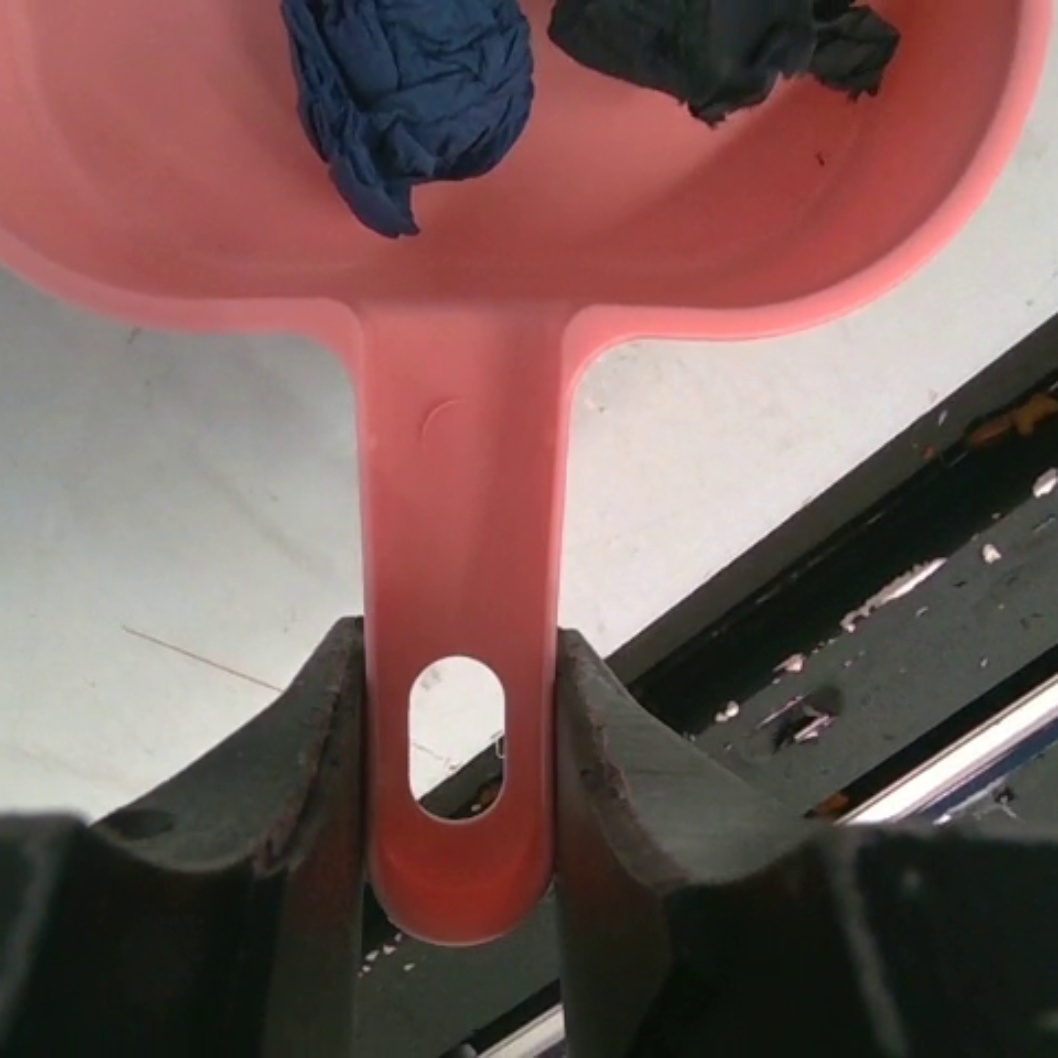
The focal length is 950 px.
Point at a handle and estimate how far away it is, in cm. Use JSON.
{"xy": [468, 373], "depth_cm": 11.3}
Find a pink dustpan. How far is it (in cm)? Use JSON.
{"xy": [91, 120], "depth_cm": 13.0}
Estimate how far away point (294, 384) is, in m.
0.17
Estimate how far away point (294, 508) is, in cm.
18.0
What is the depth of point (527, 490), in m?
0.12
